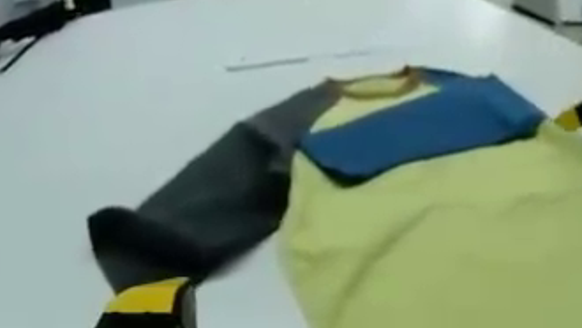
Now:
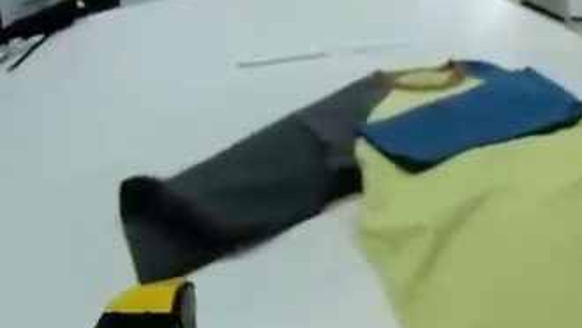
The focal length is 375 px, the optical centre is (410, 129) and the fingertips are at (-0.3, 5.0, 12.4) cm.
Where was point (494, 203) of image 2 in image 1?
[431, 222]
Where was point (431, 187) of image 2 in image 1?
[362, 203]
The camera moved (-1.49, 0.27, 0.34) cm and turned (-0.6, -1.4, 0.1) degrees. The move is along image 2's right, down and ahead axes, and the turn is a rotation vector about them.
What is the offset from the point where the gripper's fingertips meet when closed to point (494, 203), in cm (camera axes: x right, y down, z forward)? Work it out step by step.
In image 1: (431, 222)
Lens distortion: too large to triangulate
Depth ~ 31.2 cm
Right of the camera ~ 7.2 cm
Down from the camera ~ 6.4 cm
Offset = (right, down, depth) - fingertips = (7.2, 6.4, 31.2) - (-0.3, 5.0, 12.4) = (7.5, 1.4, 18.8) cm
If I closed now, would that point be between the fingertips? no
